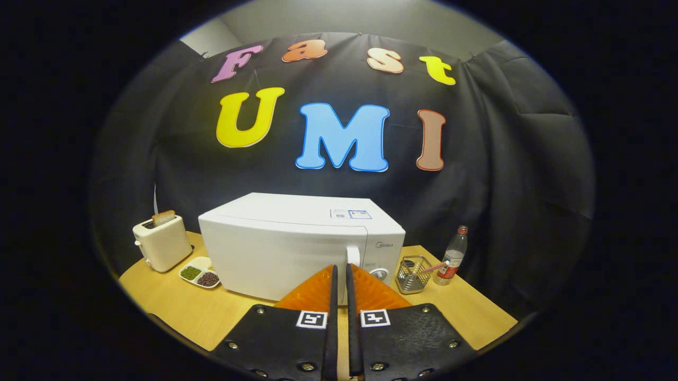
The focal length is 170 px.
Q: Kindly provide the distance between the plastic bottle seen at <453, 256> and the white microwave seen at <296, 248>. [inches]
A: About 15.6 in.
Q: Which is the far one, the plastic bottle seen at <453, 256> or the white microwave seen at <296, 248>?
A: the plastic bottle
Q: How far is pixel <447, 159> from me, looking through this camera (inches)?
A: Depth: 24.8 in.
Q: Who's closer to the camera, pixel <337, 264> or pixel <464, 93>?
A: The nearer one is pixel <337, 264>.
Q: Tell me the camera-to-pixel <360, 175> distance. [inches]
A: The depth is 25.0 in.
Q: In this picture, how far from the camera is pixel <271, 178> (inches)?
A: Around 24.5 in.
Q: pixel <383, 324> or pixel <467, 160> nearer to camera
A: That would be pixel <383, 324>.
